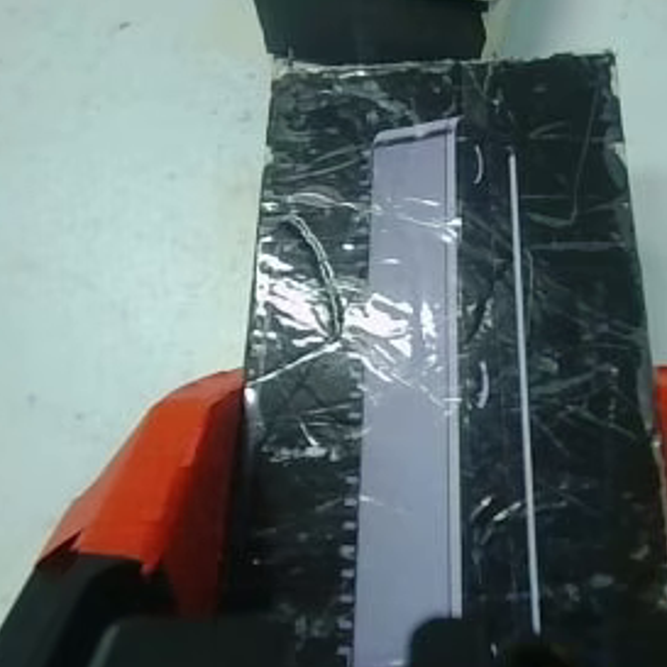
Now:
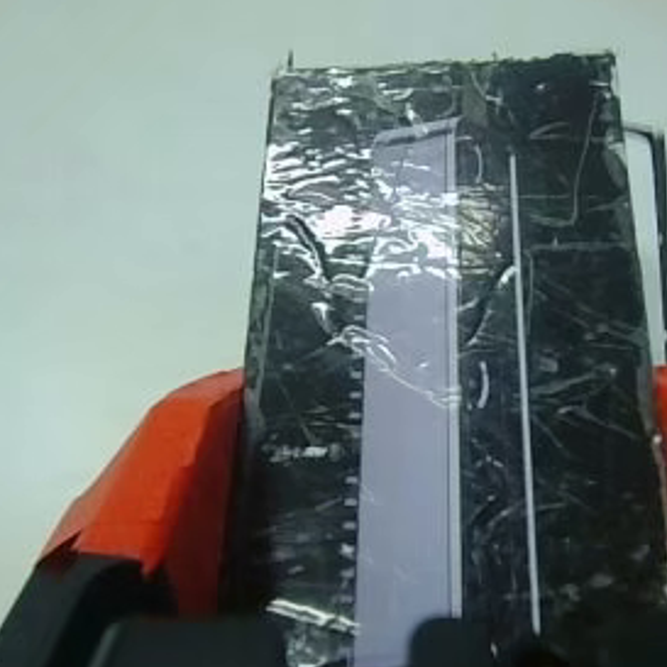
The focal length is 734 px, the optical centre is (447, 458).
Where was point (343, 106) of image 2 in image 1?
moved
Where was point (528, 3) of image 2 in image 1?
out of view
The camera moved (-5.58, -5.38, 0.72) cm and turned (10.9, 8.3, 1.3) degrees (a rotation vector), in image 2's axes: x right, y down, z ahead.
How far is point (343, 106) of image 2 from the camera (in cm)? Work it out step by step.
In image 1: it moved, so can't triangulate
Depth by eye ≈ 13.9 cm
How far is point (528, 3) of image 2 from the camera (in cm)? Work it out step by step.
In image 1: out of view, so can't triangulate
Depth by eye ≈ 27.1 cm
